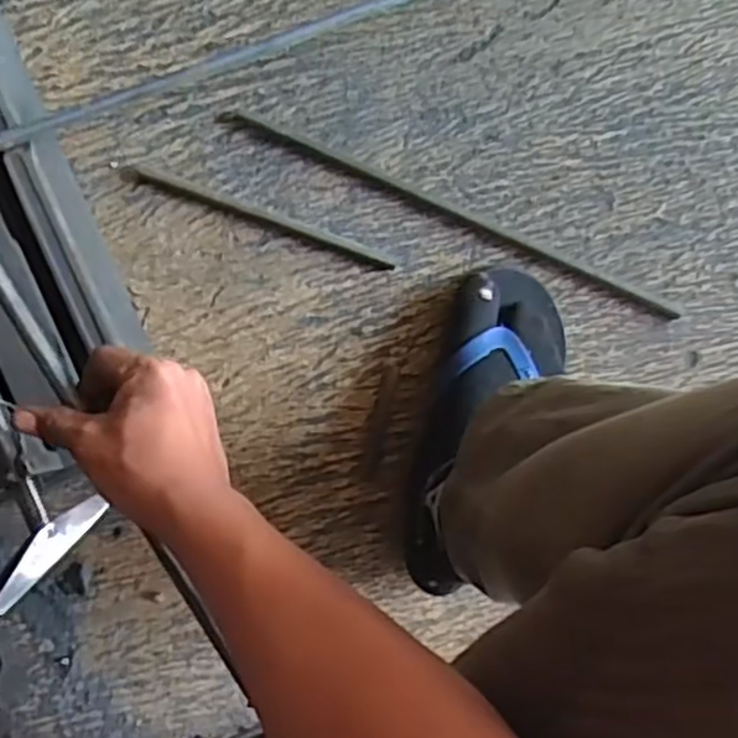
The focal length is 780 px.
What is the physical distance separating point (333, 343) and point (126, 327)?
163 millimetres

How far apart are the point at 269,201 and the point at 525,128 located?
22.6cm

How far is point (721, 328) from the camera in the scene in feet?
2.178

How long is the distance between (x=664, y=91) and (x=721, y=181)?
0.302 feet

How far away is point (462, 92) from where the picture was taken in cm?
66.0

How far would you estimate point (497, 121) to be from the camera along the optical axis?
66.2 cm

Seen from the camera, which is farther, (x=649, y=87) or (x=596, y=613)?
(x=649, y=87)

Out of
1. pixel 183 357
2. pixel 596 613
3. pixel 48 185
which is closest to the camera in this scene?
pixel 596 613

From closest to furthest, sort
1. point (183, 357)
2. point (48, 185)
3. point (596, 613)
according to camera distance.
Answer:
point (596, 613)
point (48, 185)
point (183, 357)

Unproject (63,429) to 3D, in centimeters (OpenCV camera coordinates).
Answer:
(-16.3, 3.2, 41.7)

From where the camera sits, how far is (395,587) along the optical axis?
63.6cm

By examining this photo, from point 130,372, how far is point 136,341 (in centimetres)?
18.9

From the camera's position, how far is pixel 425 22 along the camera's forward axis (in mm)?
663

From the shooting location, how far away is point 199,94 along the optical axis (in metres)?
0.649

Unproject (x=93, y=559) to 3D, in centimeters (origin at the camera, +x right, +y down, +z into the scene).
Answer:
(-21.8, 15.0, 61.7)

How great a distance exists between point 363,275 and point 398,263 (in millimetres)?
31

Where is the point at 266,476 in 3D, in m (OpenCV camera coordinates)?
(-0.083, 0.087, 0.632)

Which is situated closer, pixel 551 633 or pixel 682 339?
pixel 551 633

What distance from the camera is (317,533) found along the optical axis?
24.94 inches

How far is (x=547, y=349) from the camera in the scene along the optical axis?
627 mm

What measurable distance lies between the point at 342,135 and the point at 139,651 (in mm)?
449

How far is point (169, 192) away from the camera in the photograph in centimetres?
64.0

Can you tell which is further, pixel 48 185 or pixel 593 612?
pixel 48 185
